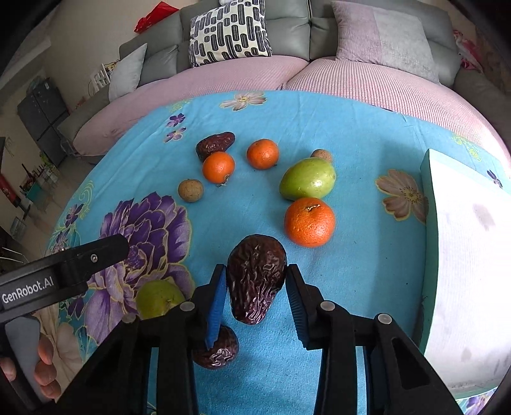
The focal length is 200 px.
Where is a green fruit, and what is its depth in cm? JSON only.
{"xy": [308, 179], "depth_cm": 15.8}
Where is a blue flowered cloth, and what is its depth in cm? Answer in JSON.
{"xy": [351, 134], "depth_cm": 21.8}
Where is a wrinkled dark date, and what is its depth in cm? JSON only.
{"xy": [255, 275], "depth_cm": 10.4}
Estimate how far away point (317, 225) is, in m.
0.13
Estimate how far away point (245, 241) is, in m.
0.12
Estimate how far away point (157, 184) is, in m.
0.23
